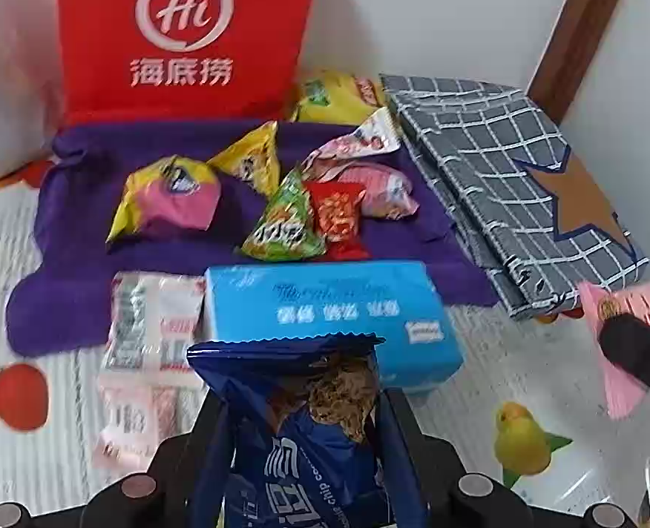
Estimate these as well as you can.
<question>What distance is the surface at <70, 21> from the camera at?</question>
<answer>approx. 30.8 centimeters</answer>
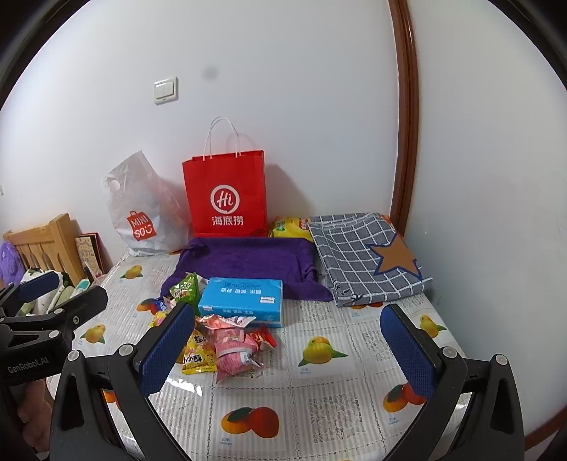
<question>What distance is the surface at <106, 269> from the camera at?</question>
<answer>approx. 79.4 centimeters</answer>
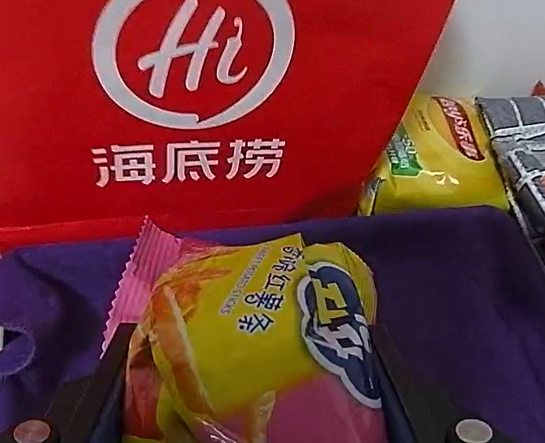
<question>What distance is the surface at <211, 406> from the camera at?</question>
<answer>approx. 8.5 centimeters</answer>
